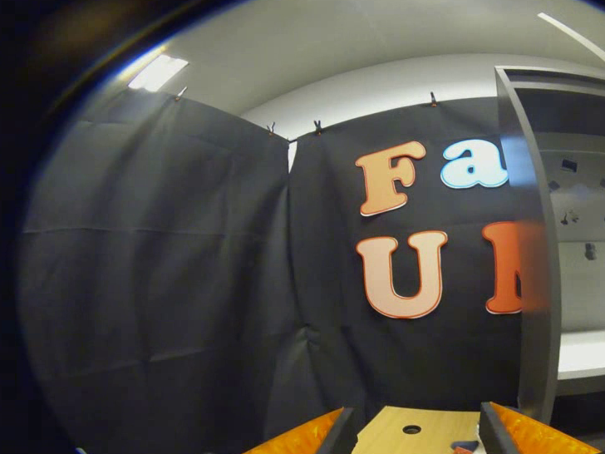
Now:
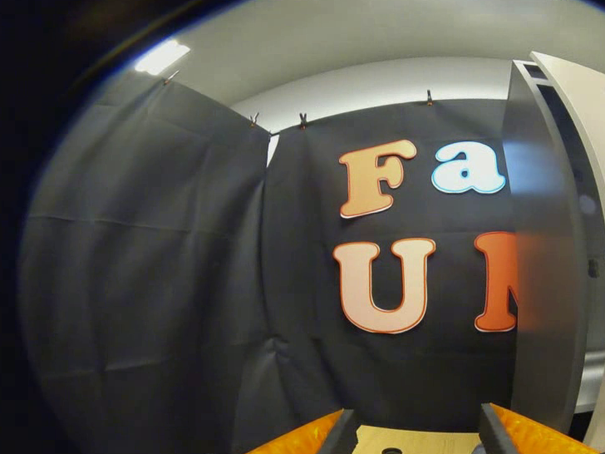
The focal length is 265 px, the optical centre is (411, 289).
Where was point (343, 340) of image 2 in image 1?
[368, 327]
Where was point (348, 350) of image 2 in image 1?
[373, 336]
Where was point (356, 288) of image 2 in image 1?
[379, 279]
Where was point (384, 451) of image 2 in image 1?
[404, 429]
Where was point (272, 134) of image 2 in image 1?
[290, 141]
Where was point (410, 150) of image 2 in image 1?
[420, 151]
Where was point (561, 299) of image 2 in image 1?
[543, 279]
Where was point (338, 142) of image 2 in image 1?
[353, 146]
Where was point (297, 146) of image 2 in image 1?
[316, 152]
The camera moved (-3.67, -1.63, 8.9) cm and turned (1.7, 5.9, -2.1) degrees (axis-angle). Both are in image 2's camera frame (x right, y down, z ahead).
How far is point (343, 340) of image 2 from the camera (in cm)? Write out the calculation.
Same point in image 1: (368, 327)
Lens distortion: too large to triangulate
Depth by eye ≈ 89.1 cm
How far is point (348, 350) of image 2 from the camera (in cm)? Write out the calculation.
Same point in image 1: (373, 336)
Lens distortion: too large to triangulate
Depth by eye ≈ 88.3 cm
